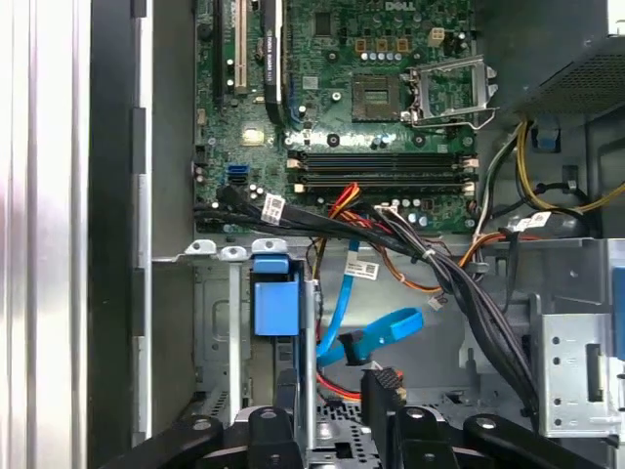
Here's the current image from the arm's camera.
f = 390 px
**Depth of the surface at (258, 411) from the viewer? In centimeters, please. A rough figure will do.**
About 11 cm.

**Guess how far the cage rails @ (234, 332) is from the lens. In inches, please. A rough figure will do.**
It's 8 in away.

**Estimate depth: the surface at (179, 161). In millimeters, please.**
288 mm or so.

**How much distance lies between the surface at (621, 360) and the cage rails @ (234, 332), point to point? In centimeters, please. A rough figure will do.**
approx 19 cm

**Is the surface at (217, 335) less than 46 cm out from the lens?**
yes

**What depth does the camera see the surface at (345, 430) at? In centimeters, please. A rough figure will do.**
About 28 cm.

